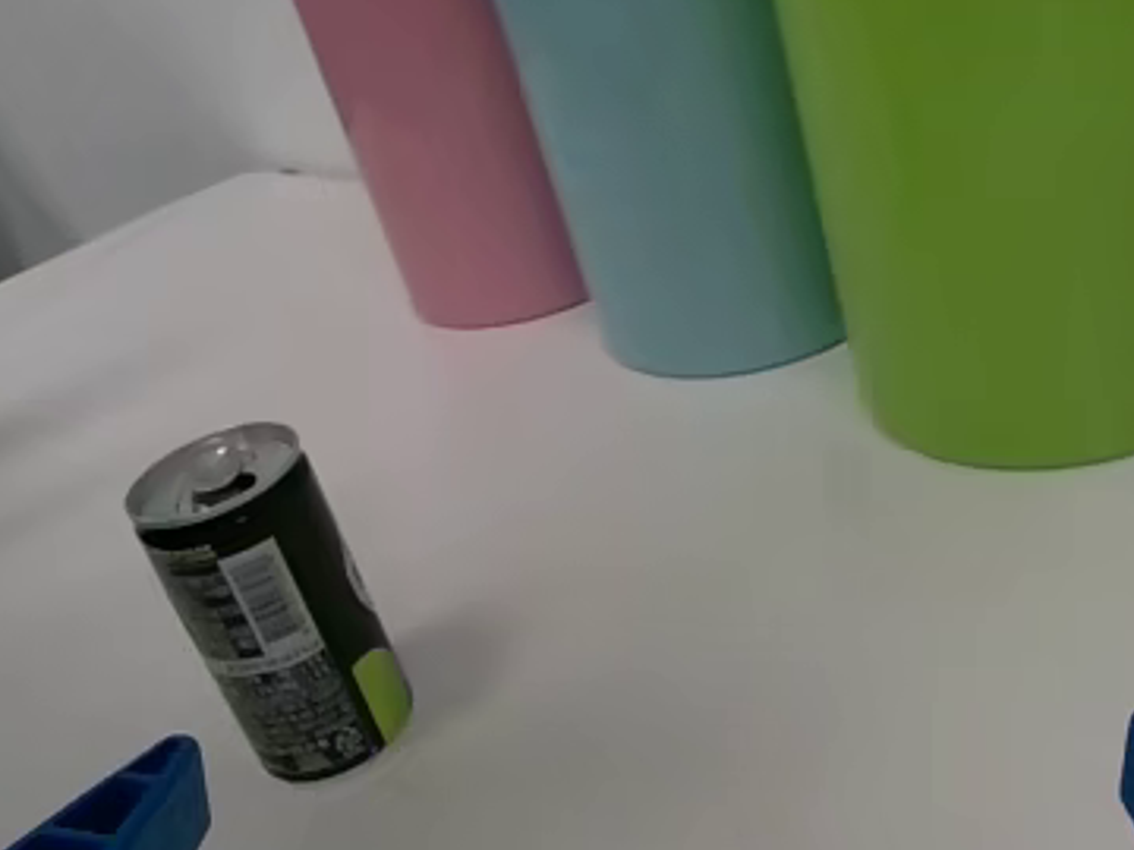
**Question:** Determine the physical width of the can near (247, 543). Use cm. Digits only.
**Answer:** 5

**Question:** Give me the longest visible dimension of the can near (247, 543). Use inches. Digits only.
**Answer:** 4

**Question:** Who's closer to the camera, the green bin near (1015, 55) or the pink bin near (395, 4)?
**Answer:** green bin

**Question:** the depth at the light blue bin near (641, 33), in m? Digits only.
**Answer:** 0.48

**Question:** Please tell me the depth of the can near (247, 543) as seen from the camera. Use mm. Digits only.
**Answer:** 344

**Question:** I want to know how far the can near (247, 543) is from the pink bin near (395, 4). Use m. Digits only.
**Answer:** 0.33

